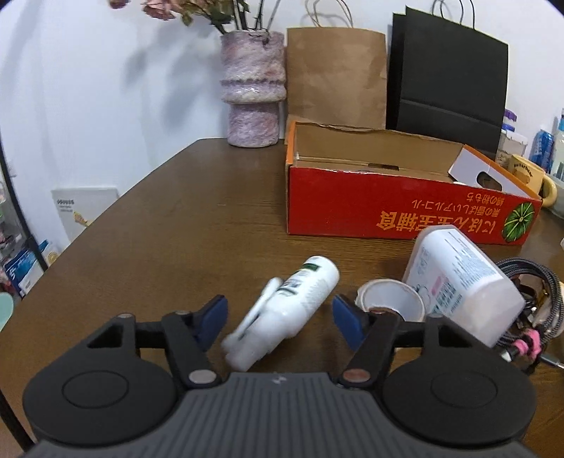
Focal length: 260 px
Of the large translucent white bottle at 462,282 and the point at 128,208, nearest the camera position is the large translucent white bottle at 462,282.
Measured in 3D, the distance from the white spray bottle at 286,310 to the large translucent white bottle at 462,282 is 0.10 metres.
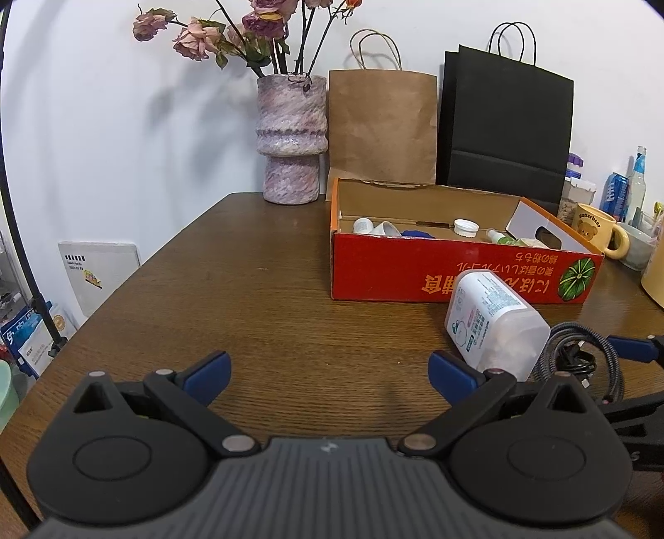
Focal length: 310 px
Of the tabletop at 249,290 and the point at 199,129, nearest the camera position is the tabletop at 249,290.
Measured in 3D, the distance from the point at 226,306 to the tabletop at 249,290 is 0.03 metres.
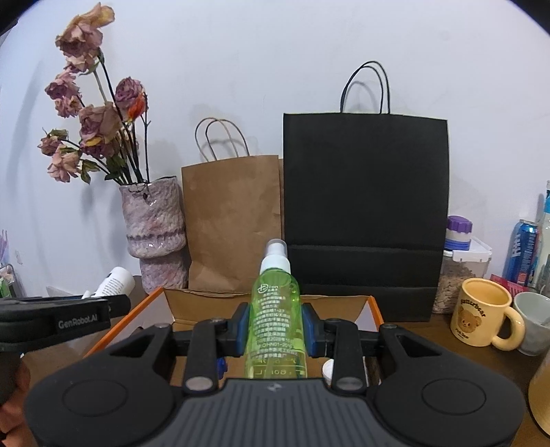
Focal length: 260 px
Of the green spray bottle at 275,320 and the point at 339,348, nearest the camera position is the point at 339,348.
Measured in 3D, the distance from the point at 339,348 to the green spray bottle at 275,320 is 0.04 metres.
